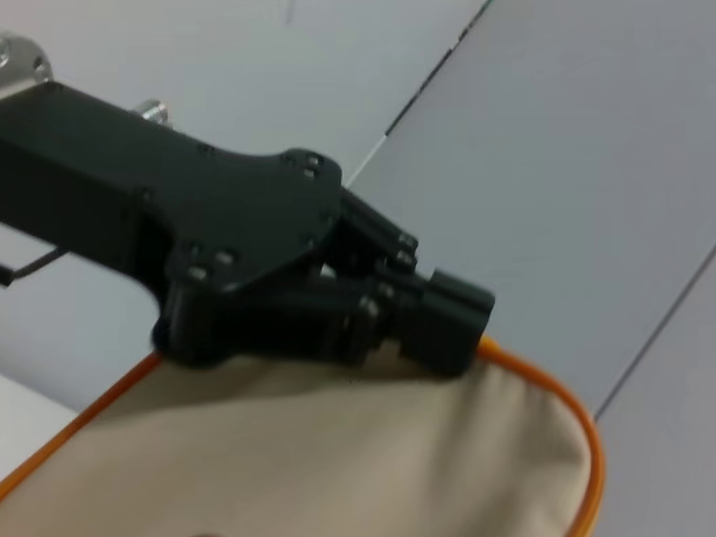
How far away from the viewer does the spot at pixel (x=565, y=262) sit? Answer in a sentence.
The depth at the spot at pixel (x=565, y=262) is 62.6 cm.

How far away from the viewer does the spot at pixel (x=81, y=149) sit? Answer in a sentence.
The depth at the spot at pixel (x=81, y=149) is 19.8 cm.

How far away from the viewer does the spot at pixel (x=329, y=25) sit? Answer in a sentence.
The depth at the spot at pixel (x=329, y=25) is 80.4 cm.

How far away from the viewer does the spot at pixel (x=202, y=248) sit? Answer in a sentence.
The depth at the spot at pixel (x=202, y=248) is 17.8 cm.

